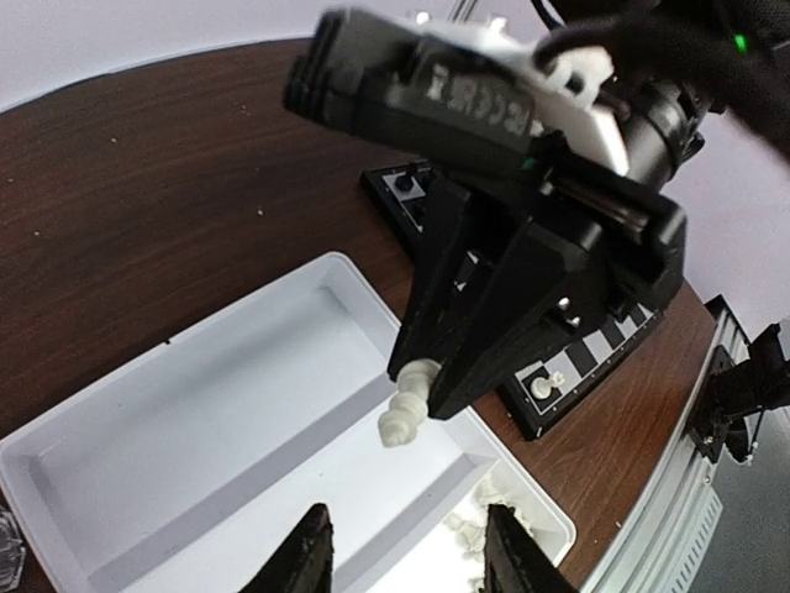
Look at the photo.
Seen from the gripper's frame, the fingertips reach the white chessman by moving 0.001 metres left, 0.004 metres up and 0.041 metres forward.
